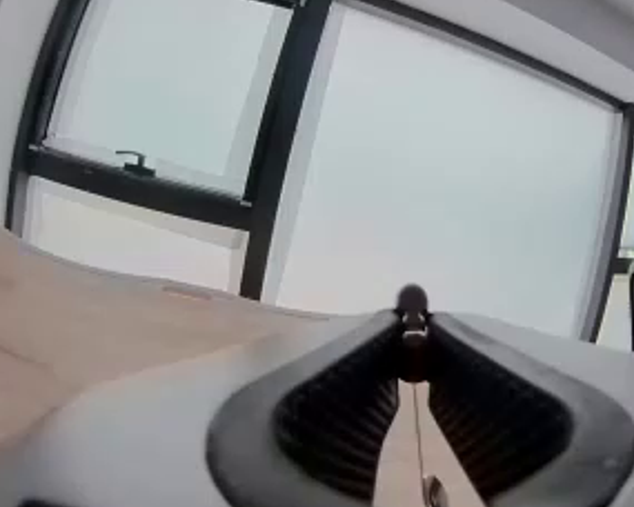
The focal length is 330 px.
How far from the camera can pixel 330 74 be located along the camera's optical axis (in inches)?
44.13

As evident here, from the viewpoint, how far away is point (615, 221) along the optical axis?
130.7 centimetres

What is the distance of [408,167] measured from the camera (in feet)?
4.036

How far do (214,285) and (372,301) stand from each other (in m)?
0.592

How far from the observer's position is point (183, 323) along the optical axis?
2.384ft

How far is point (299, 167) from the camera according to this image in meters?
1.200

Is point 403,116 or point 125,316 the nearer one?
point 125,316

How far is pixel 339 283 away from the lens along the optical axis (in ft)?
4.365

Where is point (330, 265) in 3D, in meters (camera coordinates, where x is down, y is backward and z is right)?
(0.047, -1.310, 0.049)

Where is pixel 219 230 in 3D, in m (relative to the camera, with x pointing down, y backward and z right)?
(-0.073, -1.222, -0.344)

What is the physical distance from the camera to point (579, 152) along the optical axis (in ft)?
4.157

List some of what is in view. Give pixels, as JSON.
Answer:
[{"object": "thin metal spoon", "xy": [430, 483]}]

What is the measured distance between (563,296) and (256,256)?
1474mm

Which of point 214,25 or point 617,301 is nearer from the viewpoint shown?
point 214,25

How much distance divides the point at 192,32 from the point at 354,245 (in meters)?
0.991

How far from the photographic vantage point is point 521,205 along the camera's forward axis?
4.295 ft

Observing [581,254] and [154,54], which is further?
[581,254]

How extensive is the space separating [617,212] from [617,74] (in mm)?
736
